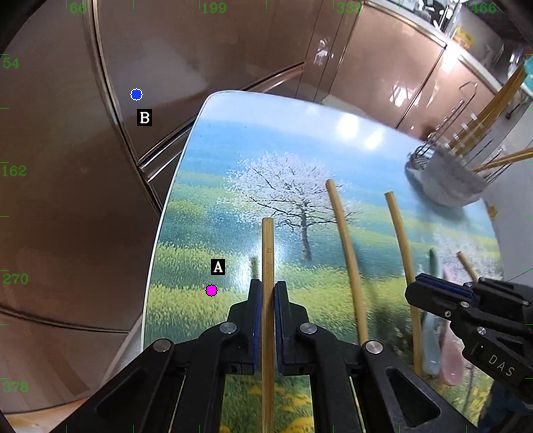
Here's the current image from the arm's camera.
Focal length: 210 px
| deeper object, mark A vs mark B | Mark B |
